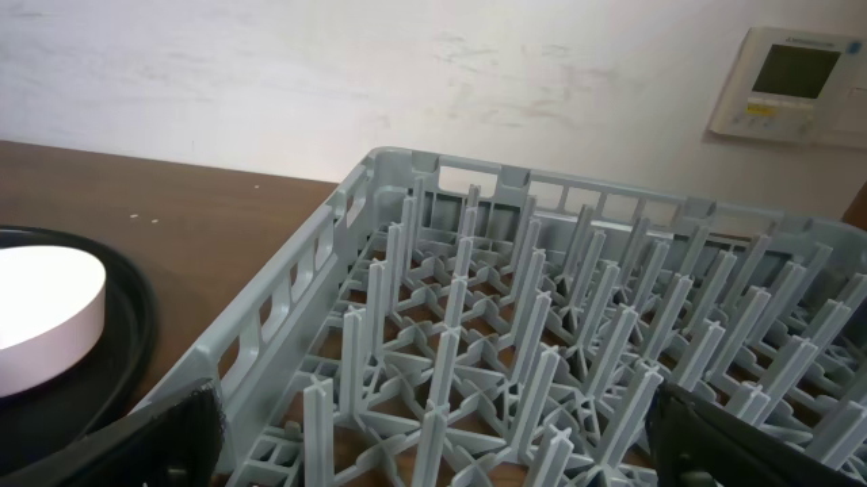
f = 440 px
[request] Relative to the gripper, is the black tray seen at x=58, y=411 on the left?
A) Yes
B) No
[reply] A)
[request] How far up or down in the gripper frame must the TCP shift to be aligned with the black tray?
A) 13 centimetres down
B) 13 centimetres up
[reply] A)
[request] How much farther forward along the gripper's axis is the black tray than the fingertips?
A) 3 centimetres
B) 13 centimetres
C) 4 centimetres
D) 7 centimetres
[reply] B)
